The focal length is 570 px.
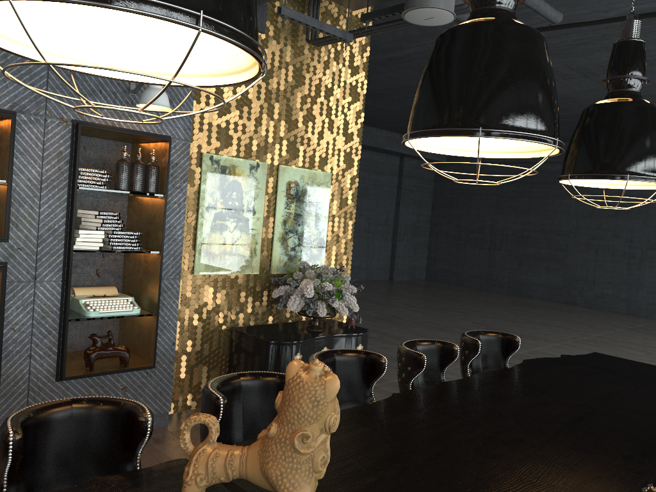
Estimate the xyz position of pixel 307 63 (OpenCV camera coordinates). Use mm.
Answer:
(-209, -1780, 5709)

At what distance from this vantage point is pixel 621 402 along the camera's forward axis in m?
3.28

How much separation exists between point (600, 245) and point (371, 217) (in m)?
6.17

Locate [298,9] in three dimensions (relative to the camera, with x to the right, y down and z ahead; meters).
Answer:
(-0.29, -2.26, 5.58)

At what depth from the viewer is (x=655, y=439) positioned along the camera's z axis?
2712mm

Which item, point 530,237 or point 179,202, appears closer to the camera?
point 179,202

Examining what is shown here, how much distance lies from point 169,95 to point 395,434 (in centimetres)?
317

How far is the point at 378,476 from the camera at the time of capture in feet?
6.82

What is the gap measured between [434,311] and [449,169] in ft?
23.6

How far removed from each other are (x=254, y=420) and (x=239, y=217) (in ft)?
9.55

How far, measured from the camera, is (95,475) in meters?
2.09

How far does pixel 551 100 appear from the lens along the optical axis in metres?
2.04

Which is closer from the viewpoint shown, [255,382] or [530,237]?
[255,382]

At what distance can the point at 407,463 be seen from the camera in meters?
2.21

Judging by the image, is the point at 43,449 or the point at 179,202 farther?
the point at 179,202

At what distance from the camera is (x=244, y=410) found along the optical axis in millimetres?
2578

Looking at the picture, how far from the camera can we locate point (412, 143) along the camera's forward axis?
2411 mm

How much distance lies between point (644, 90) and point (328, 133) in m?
6.34

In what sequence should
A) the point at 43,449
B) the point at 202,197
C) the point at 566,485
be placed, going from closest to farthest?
the point at 43,449 → the point at 566,485 → the point at 202,197

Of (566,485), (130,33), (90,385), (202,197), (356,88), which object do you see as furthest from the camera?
(356,88)

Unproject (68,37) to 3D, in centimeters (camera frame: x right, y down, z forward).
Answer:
(-65, -50, 141)

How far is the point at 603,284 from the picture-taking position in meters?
14.6

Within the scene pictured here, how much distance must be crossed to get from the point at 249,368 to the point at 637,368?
3.13 meters
